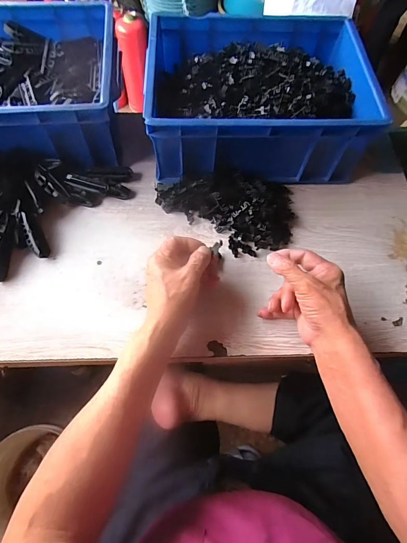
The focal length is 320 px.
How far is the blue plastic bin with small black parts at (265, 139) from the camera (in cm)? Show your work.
Opposite edges: (142, 113), (390, 113)
Actual size ≈ 41.2 cm
Size in the image = 390 - 142 = 248 px
Distance = focal length · actual size / size in the image = 320 · 41.2 / 248 = 53.2 cm
